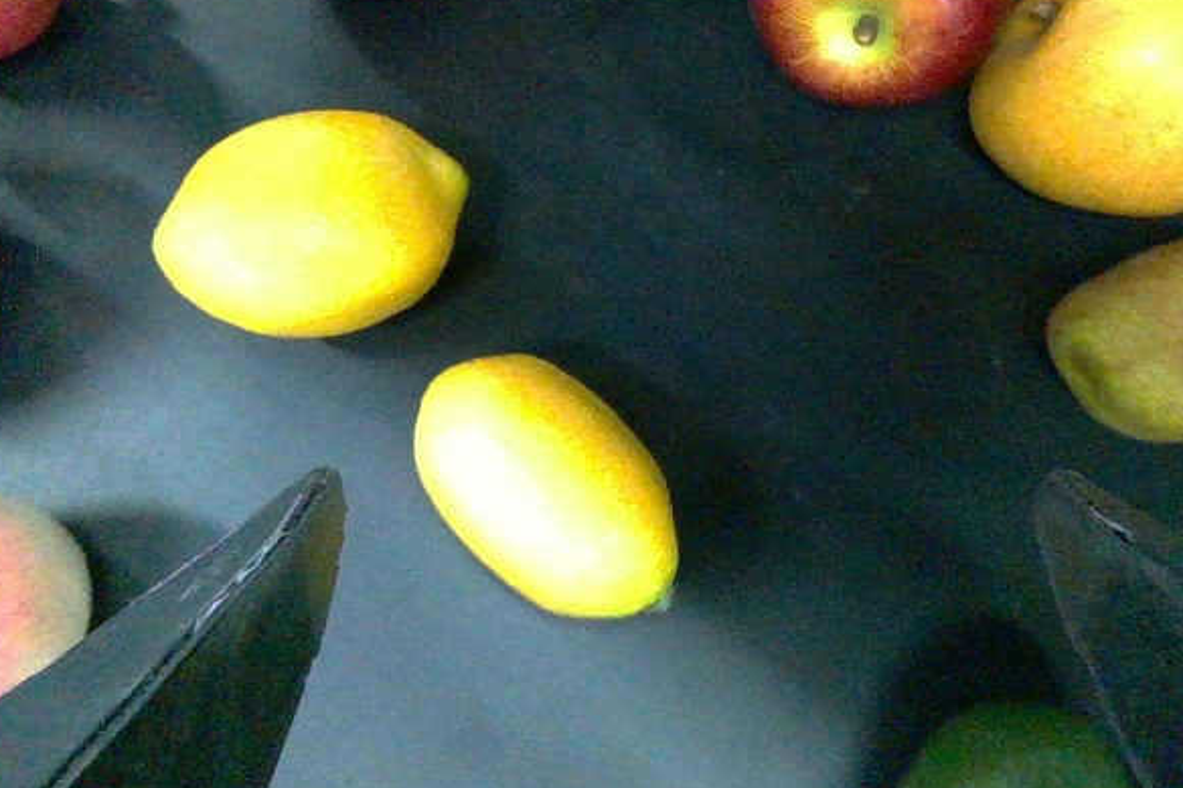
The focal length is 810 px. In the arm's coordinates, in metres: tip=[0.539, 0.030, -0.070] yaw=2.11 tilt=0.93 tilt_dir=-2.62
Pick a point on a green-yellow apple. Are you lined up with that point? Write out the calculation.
Green-yellow apple: at (1119, 88)
Going straight down, the gripper lands at: (636, 583)
Offset right in the picture: about 0.128 m
Offset up in the picture: about 0.125 m
Picture right, in the arm's axes = (cos(yaw), sin(yaw)) = (cos(2.11), sin(2.11)) = (-0.513, 0.858)
Picture up, in the arm's axes = (-sin(yaw), cos(yaw)) = (-0.858, -0.513)
Move = offset right * picture right + offset up * picture up = 0.128 * (-0.513, 0.858) + 0.125 * (-0.858, -0.513) = (-0.173, 0.046) m
New position = tip + move = (0.539, 0.030) + (-0.173, 0.046) = (0.366, 0.076) m
Distance to move = sqrt((-0.173)^2 + 0.046^2) = 0.179 m
Lined up (within 0.02 m)? 0.179 >= 0.02, so no
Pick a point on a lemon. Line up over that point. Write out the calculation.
Lemon: at (308, 227)
Going straight down, the gripper lands at: (636, 583)
Offset right in the picture: about -0.089 m
Offset up in the picture: about 0.087 m
Picture right, in the arm's axes = (cos(yaw), sin(yaw)) = (cos(2.11), sin(2.11)) = (-0.513, 0.858)
Picture up, in the arm's axes = (-sin(yaw), cos(yaw)) = (-0.858, -0.513)
Move = offset right * picture right + offset up * picture up = -0.089 * (-0.513, 0.858) + 0.087 * (-0.858, -0.513) = (-0.029, -0.121) m
New position = tip + move = (0.539, 0.030) + (-0.029, -0.121) = (0.510, -0.091) m
Distance to move = sqrt((-0.029)^2 + (-0.121)^2) = 0.124 m
Lined up to begin with (within 0.02 m)? 0.124 >= 0.02, so no
